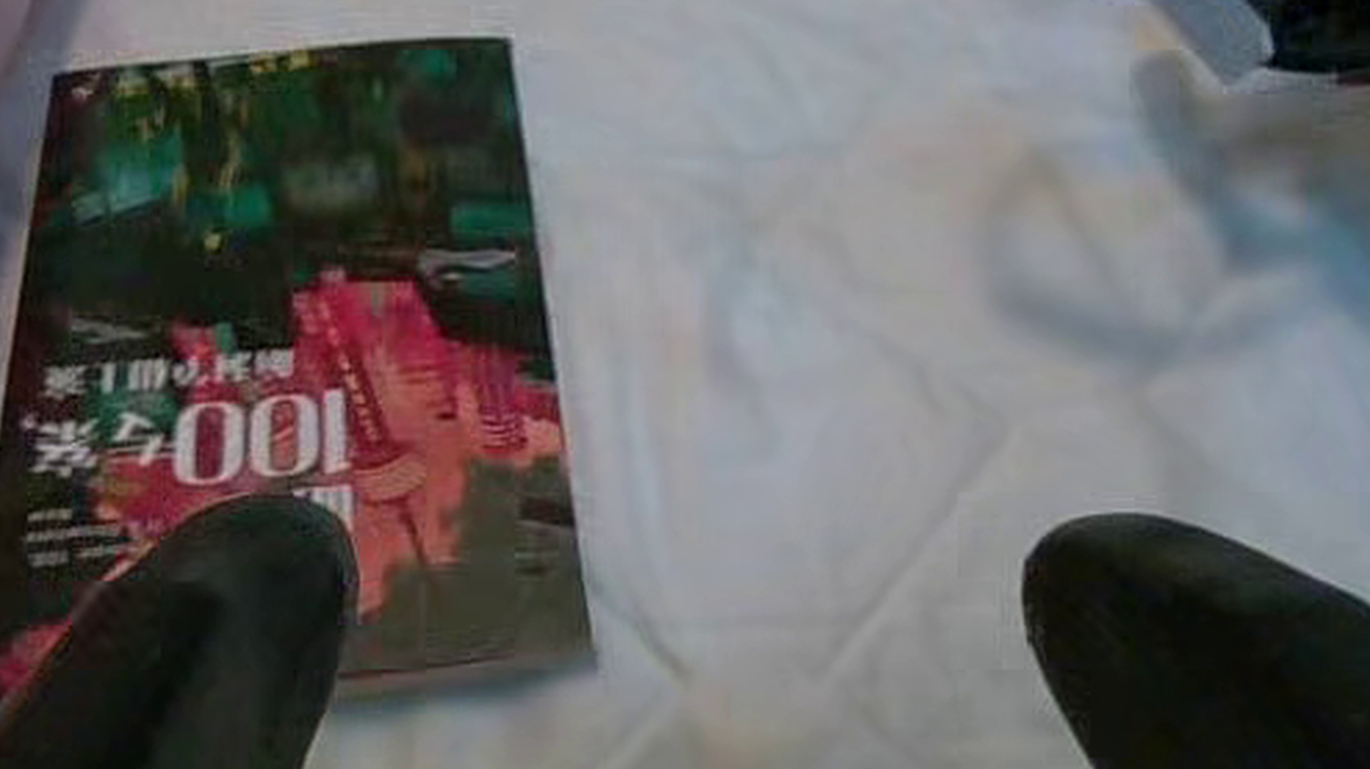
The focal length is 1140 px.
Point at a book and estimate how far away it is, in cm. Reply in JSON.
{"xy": [280, 294], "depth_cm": 31.9}
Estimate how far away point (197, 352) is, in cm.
31.0
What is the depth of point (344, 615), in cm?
10.1
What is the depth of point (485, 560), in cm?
28.4
